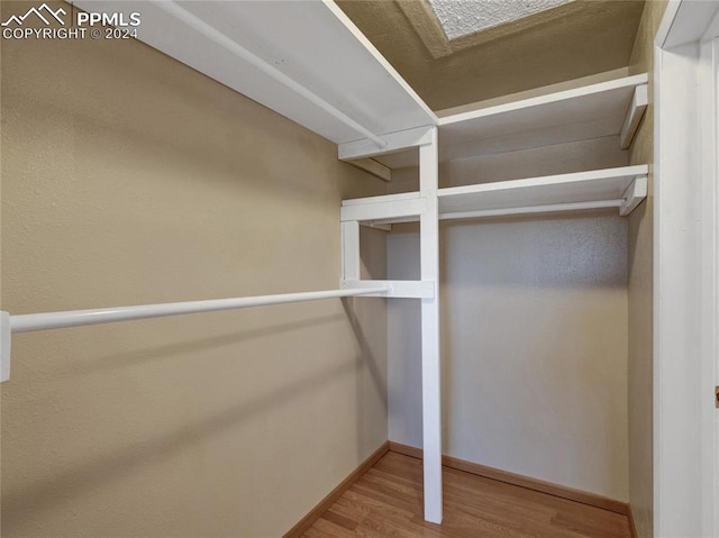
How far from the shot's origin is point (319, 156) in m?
1.69

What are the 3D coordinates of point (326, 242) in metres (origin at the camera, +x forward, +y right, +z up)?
(1.75, -0.17, 0.14)

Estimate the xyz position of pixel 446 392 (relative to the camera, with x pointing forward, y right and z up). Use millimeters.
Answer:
(2178, 569, -807)

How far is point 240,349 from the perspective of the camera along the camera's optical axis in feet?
4.19

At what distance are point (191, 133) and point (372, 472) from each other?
2062 mm

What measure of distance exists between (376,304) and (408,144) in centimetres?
104

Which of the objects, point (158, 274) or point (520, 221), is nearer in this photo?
point (158, 274)

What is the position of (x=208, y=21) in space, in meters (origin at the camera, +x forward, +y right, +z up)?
(0.97, -0.44, 0.72)

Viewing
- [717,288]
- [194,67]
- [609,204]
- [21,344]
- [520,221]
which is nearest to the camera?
[21,344]

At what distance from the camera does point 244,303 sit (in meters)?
0.93

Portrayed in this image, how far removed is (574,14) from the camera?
1.30 m

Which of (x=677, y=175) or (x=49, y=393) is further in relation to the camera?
(x=677, y=175)

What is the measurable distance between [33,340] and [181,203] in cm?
52

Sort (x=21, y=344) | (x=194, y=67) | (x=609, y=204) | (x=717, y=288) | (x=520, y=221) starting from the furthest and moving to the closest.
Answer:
1. (x=520, y=221)
2. (x=609, y=204)
3. (x=194, y=67)
4. (x=717, y=288)
5. (x=21, y=344)

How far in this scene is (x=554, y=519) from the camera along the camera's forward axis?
167cm

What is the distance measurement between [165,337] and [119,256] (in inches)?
10.9

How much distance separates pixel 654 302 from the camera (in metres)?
1.03

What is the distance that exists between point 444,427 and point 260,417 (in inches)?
53.1

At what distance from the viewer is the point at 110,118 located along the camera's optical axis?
0.91m

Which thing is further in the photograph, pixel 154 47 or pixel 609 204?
pixel 609 204

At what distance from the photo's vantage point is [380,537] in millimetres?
1543

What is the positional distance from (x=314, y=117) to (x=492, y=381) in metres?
1.80

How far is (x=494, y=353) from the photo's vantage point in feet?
6.71
